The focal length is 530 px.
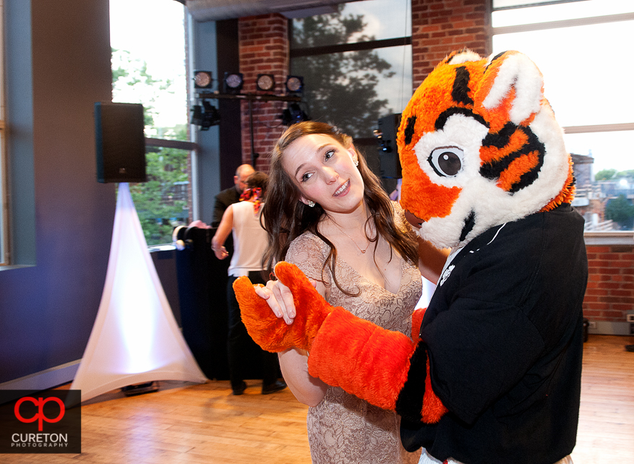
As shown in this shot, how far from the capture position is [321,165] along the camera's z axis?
130cm

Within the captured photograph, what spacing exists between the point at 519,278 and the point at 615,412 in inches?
129

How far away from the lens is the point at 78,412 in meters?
3.58

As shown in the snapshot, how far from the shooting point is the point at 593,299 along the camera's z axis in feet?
17.3

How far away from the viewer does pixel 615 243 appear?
205 inches

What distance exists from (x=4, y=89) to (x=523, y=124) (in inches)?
176

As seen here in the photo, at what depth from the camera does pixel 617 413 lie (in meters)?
3.34

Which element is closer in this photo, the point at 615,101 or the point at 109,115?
the point at 109,115

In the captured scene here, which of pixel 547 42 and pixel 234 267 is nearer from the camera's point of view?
pixel 234 267

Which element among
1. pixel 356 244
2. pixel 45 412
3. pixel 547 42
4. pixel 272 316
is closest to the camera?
pixel 272 316

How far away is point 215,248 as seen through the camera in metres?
3.97

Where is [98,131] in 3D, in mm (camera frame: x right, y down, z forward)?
(-1565, -723, 3805)

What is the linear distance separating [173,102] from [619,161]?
482 cm

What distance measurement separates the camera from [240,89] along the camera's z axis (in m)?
6.02

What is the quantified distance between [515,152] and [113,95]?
197 inches

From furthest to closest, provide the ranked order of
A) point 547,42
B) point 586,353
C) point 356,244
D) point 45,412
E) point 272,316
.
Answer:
1. point 547,42
2. point 586,353
3. point 45,412
4. point 356,244
5. point 272,316

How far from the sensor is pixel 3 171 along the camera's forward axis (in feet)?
13.6

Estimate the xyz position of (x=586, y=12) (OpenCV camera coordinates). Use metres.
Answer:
(2.76, -2.25, 5.43)

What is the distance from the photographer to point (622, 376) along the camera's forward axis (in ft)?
13.1

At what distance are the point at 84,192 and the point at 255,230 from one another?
170cm

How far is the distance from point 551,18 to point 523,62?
5600mm

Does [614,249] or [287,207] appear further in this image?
[614,249]

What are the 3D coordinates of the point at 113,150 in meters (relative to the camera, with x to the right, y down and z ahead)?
(-1.47, -0.59, 3.83)
